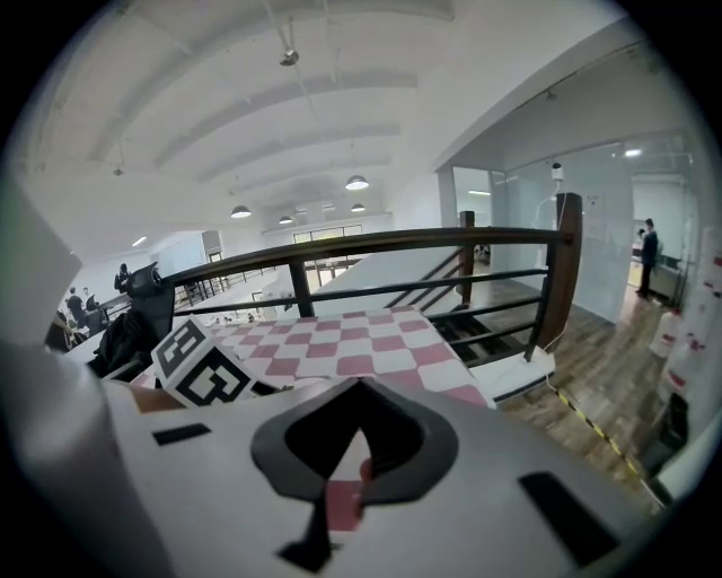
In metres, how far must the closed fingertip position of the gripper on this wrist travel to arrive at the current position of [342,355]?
0.319

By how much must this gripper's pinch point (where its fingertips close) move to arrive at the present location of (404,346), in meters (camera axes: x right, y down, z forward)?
(0.109, 0.086, 0.303)

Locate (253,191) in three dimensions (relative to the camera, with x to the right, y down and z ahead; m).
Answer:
(-3.316, -2.985, 4.162)

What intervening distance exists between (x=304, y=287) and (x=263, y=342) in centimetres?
28.2

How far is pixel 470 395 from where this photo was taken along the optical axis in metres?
0.235

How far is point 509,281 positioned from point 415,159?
10.166 feet

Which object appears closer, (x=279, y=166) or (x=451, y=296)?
(x=451, y=296)

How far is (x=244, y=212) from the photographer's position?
3.383 metres

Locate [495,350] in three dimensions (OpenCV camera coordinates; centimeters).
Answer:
(118.9, 54.0, 126.1)

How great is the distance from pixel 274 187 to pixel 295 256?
531.3 centimetres

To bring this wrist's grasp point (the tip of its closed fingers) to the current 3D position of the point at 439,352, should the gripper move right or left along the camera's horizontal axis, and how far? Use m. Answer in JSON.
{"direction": "right", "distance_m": 0.182}

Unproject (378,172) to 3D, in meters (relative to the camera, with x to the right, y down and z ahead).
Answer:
(0.445, -3.566, 4.507)

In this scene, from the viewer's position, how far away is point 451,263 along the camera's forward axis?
2.090 m

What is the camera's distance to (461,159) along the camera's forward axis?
90.16 inches

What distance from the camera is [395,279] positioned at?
207.2cm

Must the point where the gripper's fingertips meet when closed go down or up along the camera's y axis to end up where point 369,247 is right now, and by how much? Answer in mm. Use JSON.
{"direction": "up", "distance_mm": 215}

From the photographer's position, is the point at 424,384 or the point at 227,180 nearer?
the point at 424,384

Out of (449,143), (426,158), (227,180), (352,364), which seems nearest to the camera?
(352,364)

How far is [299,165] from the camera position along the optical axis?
12.025 ft

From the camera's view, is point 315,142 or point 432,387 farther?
point 315,142

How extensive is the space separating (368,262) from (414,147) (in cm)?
251.4

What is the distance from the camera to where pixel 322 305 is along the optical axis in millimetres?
1791

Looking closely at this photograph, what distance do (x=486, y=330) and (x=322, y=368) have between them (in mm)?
1896

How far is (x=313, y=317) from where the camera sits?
0.629 m

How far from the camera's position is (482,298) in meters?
2.426

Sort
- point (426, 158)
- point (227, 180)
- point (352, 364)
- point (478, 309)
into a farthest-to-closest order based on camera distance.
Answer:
point (227, 180) > point (426, 158) > point (478, 309) > point (352, 364)

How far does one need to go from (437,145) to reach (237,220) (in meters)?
5.957
